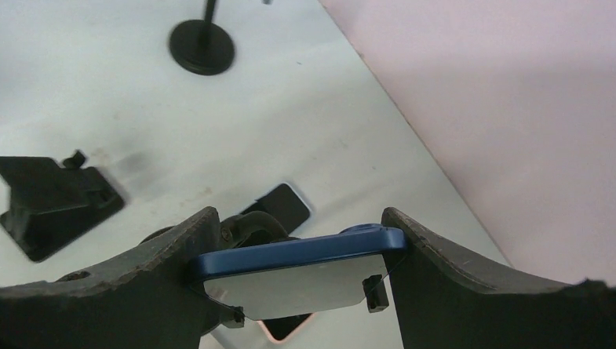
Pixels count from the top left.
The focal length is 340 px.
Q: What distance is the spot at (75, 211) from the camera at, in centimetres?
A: 40 cm
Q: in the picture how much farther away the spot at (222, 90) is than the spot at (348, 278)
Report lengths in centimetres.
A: 44 cm
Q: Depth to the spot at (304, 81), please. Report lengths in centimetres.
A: 64 cm
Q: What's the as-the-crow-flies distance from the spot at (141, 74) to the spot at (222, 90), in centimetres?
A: 12 cm
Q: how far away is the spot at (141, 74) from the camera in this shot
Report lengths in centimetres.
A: 52 cm
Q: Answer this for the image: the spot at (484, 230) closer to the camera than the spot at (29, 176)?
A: no
